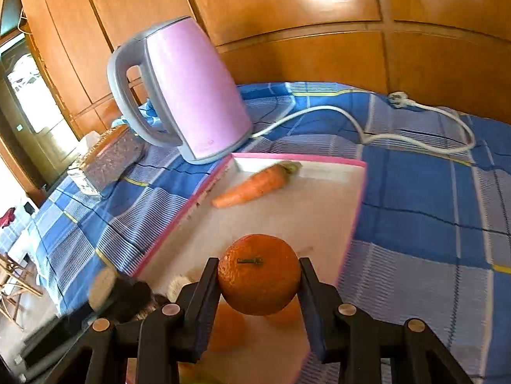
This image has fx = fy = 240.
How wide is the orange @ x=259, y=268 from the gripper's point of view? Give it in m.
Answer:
About 0.037m.
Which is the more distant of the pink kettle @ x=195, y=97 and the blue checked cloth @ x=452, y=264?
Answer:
The pink kettle.
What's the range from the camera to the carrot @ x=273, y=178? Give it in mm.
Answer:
About 278mm.
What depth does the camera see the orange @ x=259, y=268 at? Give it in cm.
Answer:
About 9.7cm.
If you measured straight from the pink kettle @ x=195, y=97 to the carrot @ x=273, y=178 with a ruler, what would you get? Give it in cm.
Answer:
About 17.6cm.
